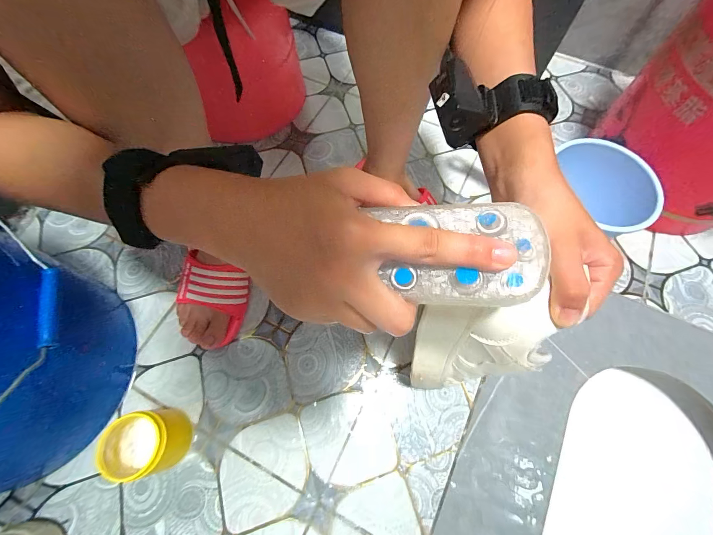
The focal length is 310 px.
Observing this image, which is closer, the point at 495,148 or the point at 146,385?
the point at 495,148

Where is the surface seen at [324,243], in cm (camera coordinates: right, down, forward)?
(-1.5, -1.1, 14.4)

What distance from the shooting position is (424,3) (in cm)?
23.0

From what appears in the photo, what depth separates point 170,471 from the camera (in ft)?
1.20

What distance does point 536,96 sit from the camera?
0.23 meters

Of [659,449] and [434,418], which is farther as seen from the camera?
[659,449]

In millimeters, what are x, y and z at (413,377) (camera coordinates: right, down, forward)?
(59, 113, 316)

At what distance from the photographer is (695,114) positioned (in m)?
0.36

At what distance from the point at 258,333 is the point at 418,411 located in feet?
0.78

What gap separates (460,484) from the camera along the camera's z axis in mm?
363

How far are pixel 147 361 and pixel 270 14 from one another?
20.57 inches

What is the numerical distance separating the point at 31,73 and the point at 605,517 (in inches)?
31.14

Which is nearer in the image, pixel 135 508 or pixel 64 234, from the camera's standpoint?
pixel 135 508

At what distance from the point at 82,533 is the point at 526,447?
519mm

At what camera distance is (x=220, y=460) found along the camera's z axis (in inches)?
14.67

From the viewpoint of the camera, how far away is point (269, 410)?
0.39 meters

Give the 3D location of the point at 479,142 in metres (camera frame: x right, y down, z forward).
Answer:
(0.102, -0.103, 0.256)

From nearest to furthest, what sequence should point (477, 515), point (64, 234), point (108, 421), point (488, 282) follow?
point (488, 282) < point (477, 515) < point (108, 421) < point (64, 234)

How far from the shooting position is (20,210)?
0.50m

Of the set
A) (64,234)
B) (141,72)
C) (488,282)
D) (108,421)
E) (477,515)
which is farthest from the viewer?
(64,234)

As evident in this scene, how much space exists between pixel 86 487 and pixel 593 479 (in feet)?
2.29

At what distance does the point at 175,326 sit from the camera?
44.0cm

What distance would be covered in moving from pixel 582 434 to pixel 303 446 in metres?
0.46
